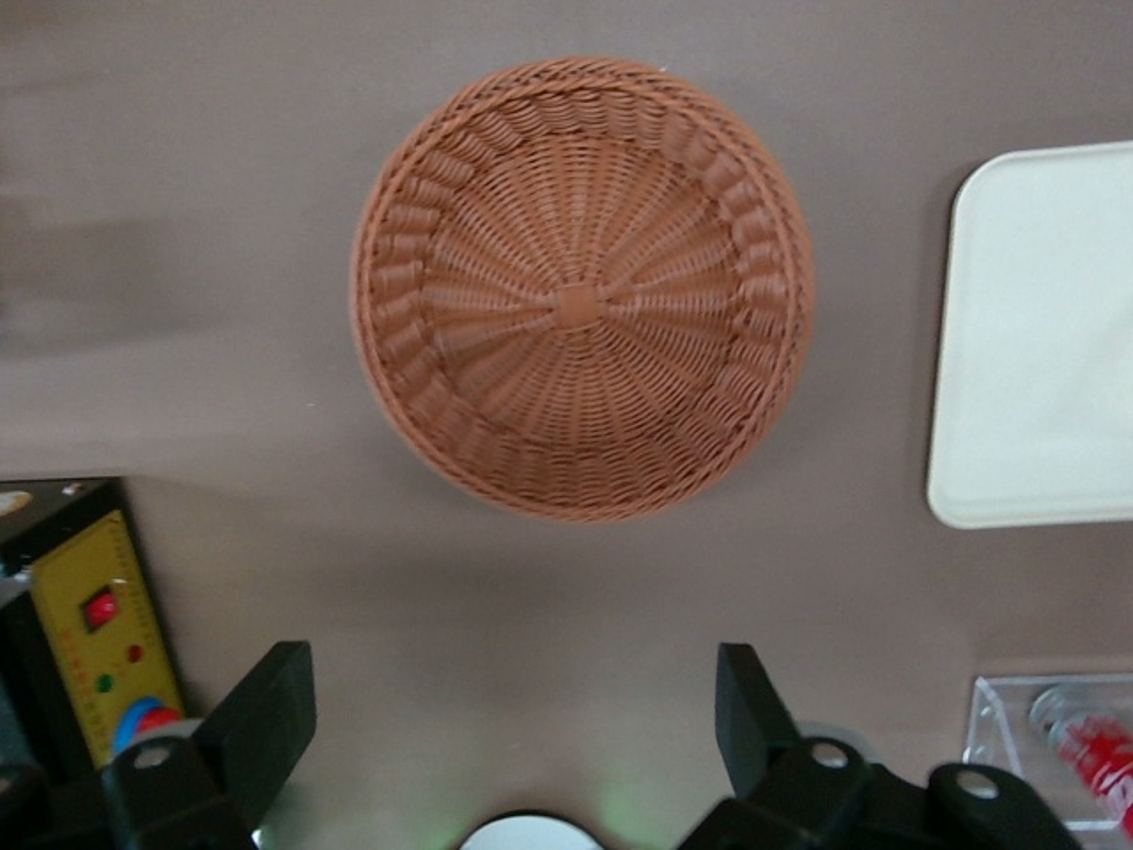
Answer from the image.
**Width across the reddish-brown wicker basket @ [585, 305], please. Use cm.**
roughly 28.7 centimetres

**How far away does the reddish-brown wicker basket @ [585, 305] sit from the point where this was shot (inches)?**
It's roughly 18.7 inches from the lens.

